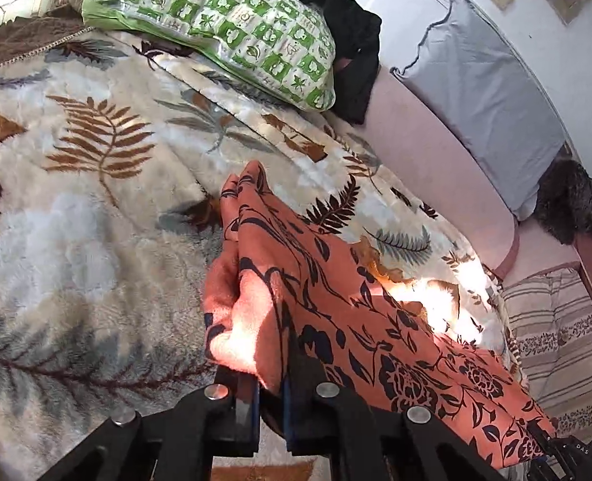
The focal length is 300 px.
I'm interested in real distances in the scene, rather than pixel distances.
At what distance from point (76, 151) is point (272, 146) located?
0.280 meters

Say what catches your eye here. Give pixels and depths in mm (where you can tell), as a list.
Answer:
- orange floral cloth (344, 311)
- grey cushion (484, 94): 629 mm
- leaf-print blanket (24, 234): 142 mm

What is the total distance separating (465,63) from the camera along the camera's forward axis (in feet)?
1.961

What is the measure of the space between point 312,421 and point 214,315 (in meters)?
0.052

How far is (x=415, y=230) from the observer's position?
574 millimetres

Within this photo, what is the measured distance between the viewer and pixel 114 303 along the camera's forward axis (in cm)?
16.5

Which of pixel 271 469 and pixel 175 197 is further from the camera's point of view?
pixel 175 197

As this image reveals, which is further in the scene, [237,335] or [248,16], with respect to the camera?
[248,16]

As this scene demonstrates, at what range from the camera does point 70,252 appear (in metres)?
0.157

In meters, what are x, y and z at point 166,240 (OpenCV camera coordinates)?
(-0.104, -0.001, 0.223)

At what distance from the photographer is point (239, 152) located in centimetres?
36.7

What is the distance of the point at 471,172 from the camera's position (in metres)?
0.699

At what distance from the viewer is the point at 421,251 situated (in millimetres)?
551

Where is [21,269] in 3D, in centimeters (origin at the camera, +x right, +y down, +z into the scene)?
(-17.8, 1.7, 13.1)

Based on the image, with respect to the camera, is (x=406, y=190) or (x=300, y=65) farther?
(x=406, y=190)

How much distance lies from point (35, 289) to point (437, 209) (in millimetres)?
782

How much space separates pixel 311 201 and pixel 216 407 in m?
0.357

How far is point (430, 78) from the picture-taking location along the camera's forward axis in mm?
635
